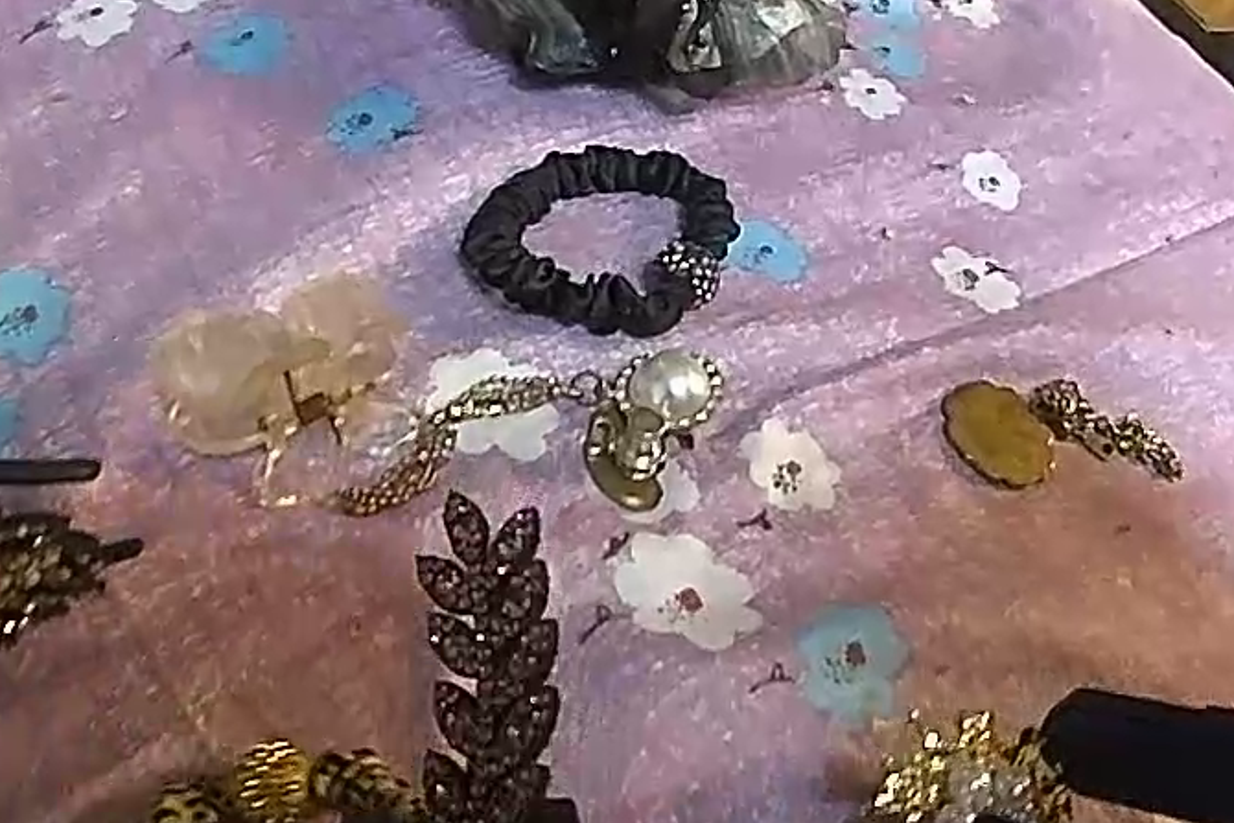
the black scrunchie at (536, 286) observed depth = 21.1 cm.
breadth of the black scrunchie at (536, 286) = 5.0 cm.
